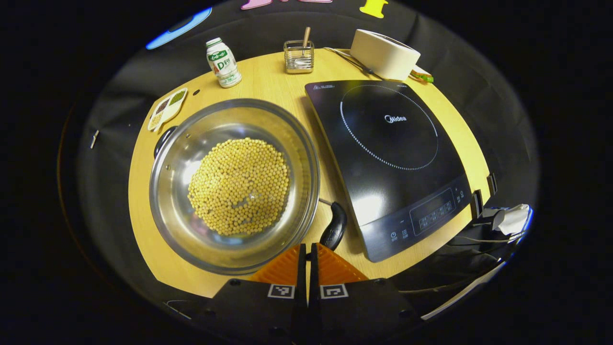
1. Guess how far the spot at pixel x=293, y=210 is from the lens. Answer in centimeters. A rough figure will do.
21 cm
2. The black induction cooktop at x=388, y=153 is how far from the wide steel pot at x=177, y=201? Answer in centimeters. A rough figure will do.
36 cm
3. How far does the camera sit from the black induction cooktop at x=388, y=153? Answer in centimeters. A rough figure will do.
20 cm
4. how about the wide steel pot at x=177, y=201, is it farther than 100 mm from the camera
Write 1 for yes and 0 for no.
1
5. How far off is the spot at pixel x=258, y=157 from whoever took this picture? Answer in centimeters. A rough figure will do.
24 cm
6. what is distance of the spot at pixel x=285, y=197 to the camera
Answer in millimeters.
224 mm
